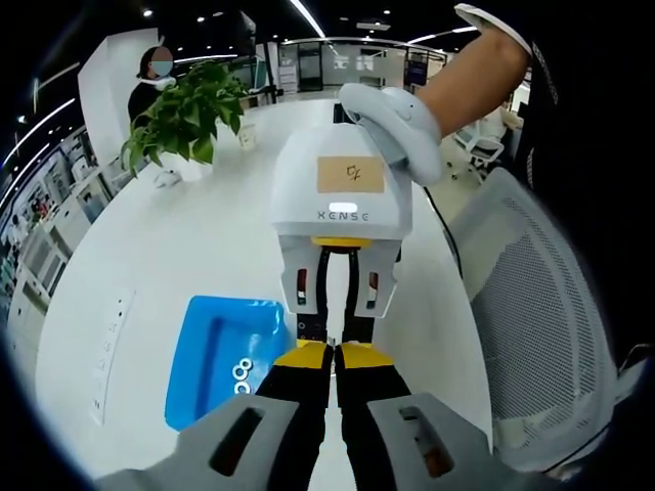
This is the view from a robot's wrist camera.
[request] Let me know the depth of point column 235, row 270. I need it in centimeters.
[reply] Estimated at 31.2 cm.
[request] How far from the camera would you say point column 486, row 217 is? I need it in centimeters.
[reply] 28.7 cm, roughly.
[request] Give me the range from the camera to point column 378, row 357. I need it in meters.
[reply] Its depth is about 0.087 m.
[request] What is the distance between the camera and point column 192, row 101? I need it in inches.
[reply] I'd say 13.0 in.
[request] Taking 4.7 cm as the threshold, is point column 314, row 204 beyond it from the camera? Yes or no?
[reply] Yes
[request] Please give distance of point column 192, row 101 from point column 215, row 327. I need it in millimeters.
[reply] That's roughly 473 mm.
